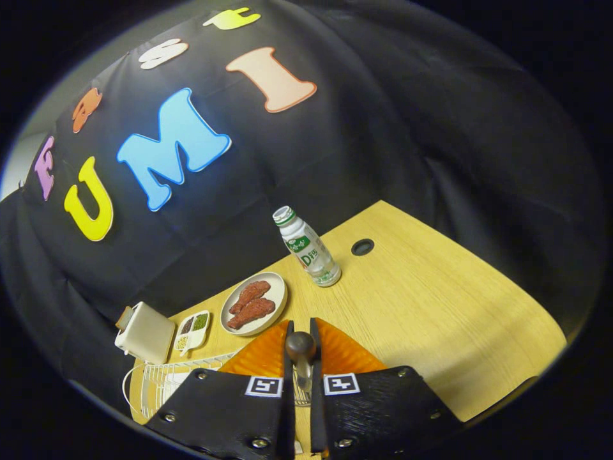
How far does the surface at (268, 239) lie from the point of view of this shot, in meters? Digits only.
0.631

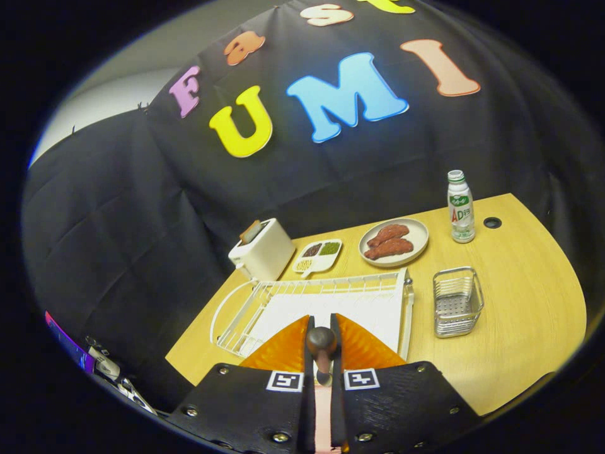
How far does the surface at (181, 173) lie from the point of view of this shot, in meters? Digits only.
0.972

